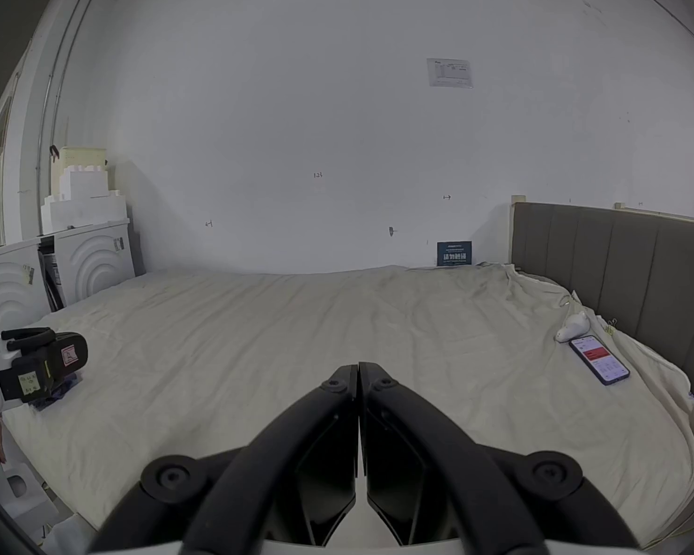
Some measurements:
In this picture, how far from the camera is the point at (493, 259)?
1207mm.
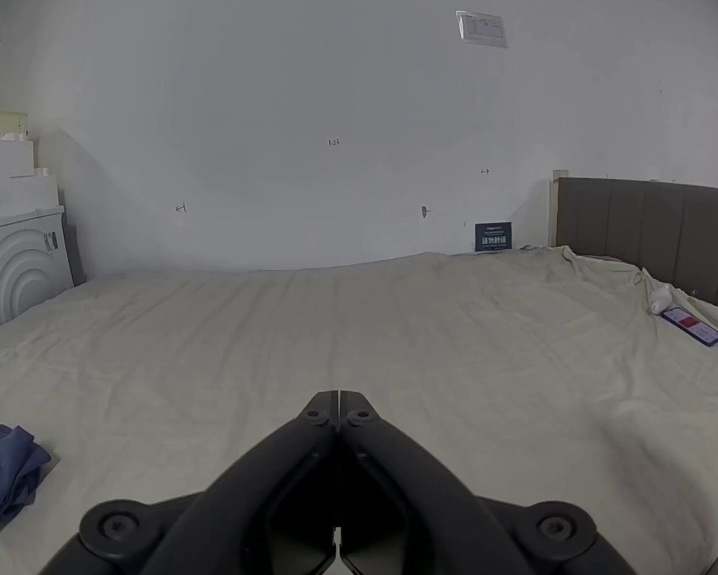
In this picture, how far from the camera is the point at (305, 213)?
1190mm.
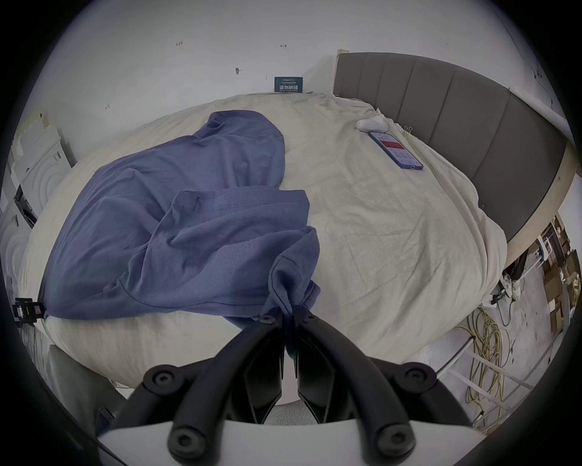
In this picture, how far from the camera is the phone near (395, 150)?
333mm.
